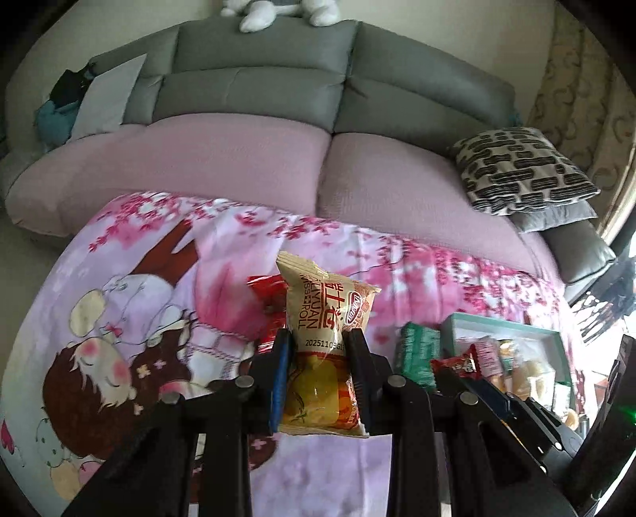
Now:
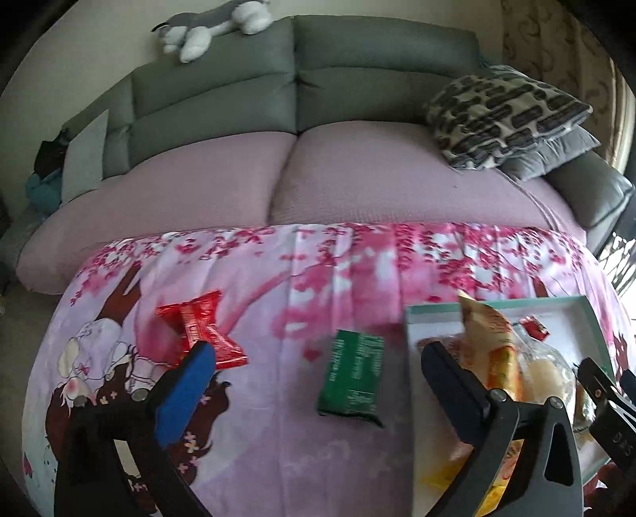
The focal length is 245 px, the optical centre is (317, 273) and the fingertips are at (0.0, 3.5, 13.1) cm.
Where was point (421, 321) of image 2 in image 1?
[460, 326]
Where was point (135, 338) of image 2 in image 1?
[194, 303]
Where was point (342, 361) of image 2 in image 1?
[413, 345]
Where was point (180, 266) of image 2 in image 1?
[243, 237]
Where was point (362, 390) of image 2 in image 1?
[427, 367]
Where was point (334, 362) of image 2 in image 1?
[407, 345]
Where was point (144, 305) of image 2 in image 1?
[206, 269]
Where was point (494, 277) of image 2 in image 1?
[498, 304]
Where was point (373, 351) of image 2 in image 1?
[432, 340]
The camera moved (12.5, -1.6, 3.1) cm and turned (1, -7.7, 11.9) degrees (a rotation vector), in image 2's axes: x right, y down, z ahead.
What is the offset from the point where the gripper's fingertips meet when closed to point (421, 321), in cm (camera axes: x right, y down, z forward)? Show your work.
Same point in image 1: (460, 326)
Lens distortion: too large to triangulate
Depth: about 19.6 cm
Right of the camera: about 9.1 cm
Down from the camera: about 4.2 cm
From the fingertips = (right, down, depth) - fingertips = (9.1, 4.2, 19.6) - (0.0, 3.5, 13.1) = (9.1, 0.7, 6.5) cm
Would closing now pinch that exact spot? no
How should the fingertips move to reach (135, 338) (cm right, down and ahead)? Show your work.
Same point in image 1: (194, 303)
Lens distortion: too large to triangulate
Depth: about 22.3 cm
Right of the camera: about -21.4 cm
Down from the camera: about 7.6 cm
From the fingertips = (right, down, depth) - fingertips = (-21.4, 7.6, 22.3) - (0.0, 3.5, 13.1) = (-21.4, 4.1, 9.2) cm
Would closing now pinch that exact spot? no
